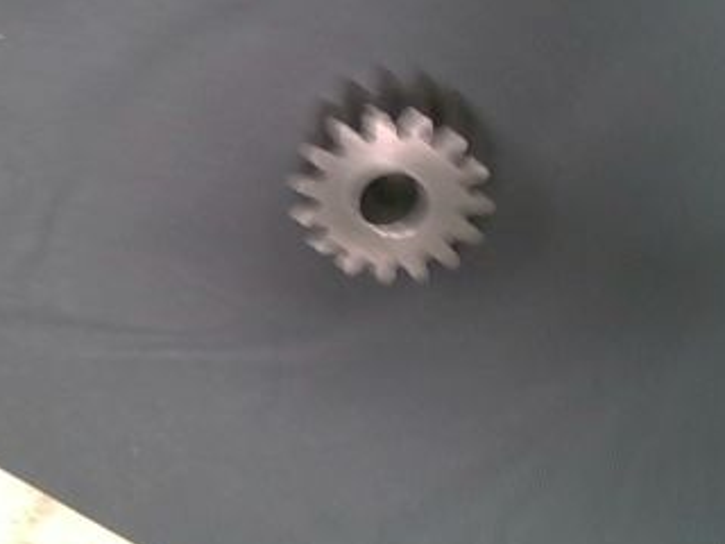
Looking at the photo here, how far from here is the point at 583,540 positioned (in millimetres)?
277

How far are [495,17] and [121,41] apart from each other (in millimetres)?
83

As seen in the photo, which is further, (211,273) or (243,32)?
(211,273)

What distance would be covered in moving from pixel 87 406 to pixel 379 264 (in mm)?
112

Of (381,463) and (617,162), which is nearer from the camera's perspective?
(617,162)

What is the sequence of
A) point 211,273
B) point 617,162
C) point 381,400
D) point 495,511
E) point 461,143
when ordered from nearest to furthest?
point 461,143 → point 617,162 → point 211,273 → point 381,400 → point 495,511

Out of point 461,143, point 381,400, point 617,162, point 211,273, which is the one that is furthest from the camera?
point 381,400

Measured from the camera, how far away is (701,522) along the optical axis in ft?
0.886

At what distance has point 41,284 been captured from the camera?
0.232 meters

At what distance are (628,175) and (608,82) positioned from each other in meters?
0.024

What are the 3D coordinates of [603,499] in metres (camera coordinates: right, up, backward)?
(0.070, -0.067, -0.267)

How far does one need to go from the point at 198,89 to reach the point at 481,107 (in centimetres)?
6.5

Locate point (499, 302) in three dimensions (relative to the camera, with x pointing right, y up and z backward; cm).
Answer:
(3.5, -0.8, -22.9)

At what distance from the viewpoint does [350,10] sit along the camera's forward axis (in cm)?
18.7

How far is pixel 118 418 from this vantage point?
10.17 inches

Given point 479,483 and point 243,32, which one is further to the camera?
point 479,483

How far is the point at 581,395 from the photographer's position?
0.805 feet

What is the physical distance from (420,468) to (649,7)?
0.144m

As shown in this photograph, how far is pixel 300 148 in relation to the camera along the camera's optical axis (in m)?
0.206

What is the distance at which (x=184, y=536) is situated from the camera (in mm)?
286

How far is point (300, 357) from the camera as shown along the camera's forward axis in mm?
243

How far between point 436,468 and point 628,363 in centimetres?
6.4

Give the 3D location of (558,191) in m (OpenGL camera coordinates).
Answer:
(0.046, 0.019, -0.210)
